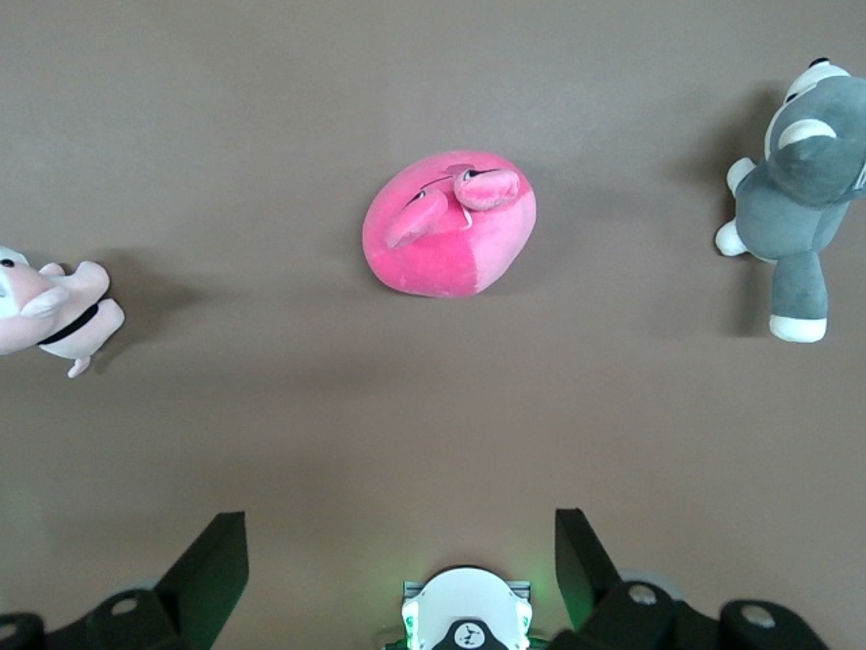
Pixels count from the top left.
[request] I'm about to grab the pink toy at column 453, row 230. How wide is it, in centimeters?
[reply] 18.3 centimeters
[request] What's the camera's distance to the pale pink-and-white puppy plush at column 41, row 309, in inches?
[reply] 20.7 inches
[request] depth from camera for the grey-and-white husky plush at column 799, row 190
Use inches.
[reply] 19.9 inches
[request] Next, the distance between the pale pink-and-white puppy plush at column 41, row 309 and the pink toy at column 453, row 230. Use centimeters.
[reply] 42.5 centimeters
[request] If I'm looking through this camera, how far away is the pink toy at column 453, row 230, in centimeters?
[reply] 48.9 centimeters
